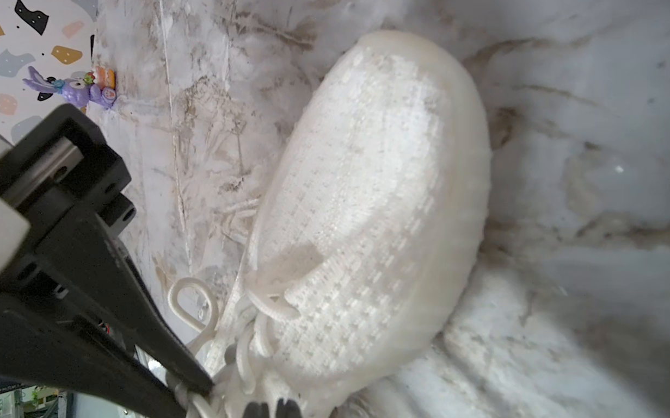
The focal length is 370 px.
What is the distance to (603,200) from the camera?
108mm

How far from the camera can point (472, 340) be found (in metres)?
0.131

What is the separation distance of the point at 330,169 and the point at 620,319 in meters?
0.085

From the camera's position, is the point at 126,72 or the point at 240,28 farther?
the point at 126,72

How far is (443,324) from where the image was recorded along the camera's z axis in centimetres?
13.7

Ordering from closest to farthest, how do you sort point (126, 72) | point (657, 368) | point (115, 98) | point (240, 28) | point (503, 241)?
point (657, 368) < point (503, 241) < point (240, 28) < point (126, 72) < point (115, 98)

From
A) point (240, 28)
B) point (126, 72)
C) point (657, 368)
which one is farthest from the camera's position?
point (126, 72)

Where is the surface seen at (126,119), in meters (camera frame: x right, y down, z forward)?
(-0.234, -0.093, 0.377)

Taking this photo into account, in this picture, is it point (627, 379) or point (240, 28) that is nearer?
point (627, 379)

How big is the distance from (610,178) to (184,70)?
0.266 metres

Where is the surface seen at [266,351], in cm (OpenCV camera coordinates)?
(-2.4, 4.6, 12.5)

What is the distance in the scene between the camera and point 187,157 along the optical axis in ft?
0.897

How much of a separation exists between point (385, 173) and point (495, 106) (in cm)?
4.1

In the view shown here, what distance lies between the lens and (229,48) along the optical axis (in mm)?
228

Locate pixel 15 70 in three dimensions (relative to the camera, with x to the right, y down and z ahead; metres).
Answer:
(-0.481, -0.195, 0.479)

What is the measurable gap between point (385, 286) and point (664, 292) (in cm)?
6.4

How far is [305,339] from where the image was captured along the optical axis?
0.120 m

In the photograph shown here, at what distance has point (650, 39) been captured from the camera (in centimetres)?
10.2

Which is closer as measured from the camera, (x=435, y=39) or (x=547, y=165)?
(x=547, y=165)

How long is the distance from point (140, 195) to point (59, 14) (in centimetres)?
34.7

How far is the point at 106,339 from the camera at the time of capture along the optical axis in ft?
0.381

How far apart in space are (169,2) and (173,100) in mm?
77

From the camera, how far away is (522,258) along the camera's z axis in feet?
0.396
